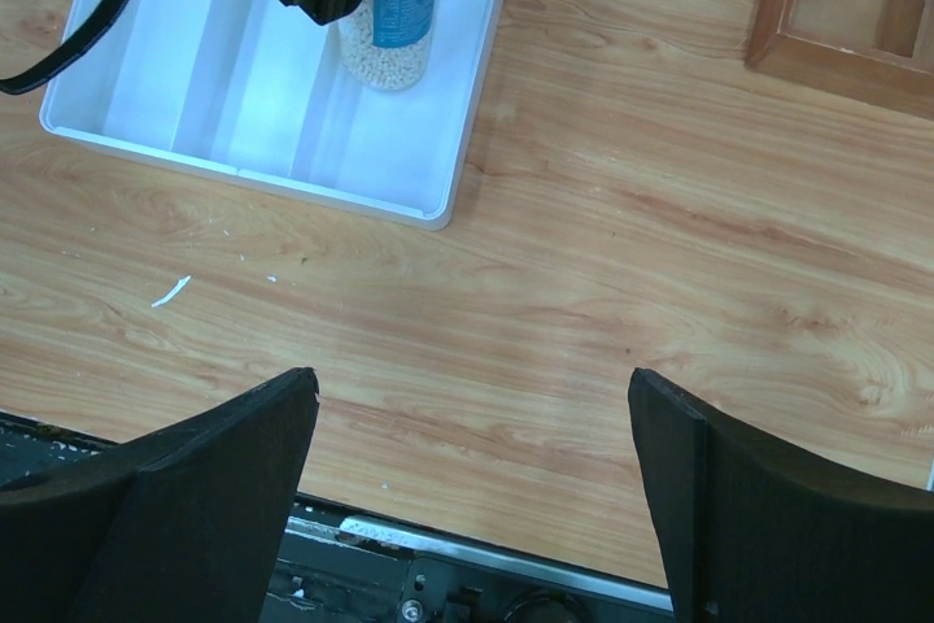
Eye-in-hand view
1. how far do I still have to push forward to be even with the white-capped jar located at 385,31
26.5 centimetres more.
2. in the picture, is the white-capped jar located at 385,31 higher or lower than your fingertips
The white-capped jar located at 385,31 is higher in the picture.
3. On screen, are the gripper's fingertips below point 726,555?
No.
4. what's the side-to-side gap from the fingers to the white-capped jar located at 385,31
Close to 6.0 centimetres to the left.
